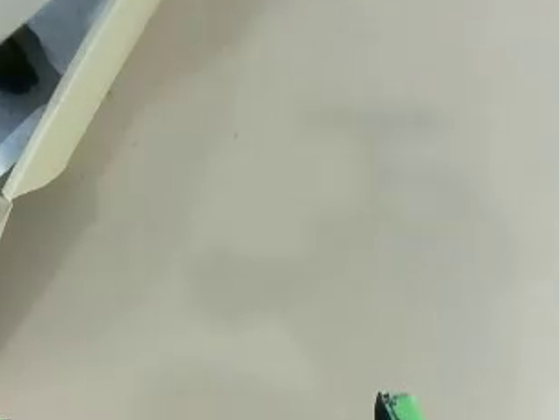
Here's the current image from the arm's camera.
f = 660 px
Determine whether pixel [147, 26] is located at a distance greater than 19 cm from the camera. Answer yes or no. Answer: Yes
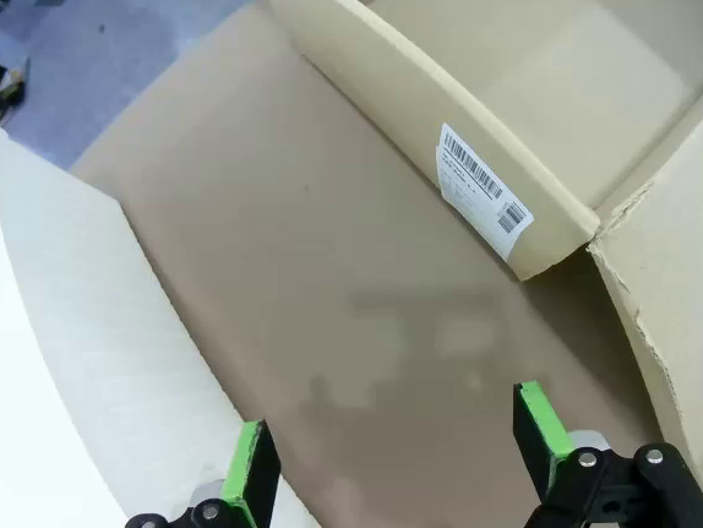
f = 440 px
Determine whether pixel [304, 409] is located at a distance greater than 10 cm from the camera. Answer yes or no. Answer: Yes
